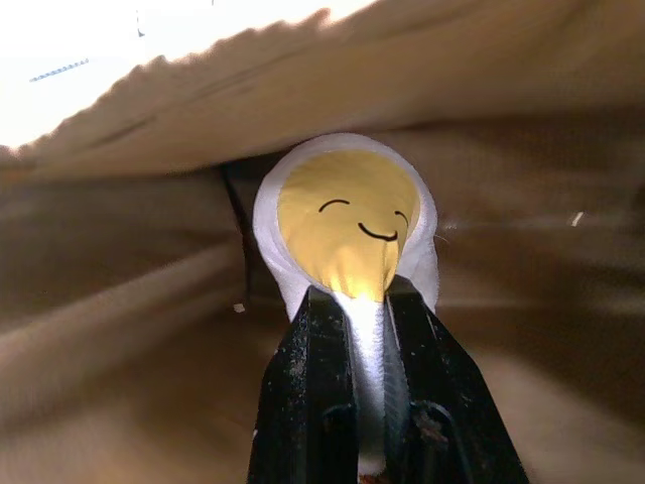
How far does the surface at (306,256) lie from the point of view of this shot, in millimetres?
approx. 87 millimetres

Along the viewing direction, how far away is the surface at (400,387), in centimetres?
approx. 6.7 centimetres

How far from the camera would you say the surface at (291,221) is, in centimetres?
approx. 9.2 centimetres

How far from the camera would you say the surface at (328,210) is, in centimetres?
approx. 8.8 centimetres

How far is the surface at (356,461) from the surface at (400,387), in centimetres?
approx. 1.4 centimetres

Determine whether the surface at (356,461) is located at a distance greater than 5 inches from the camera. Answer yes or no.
no

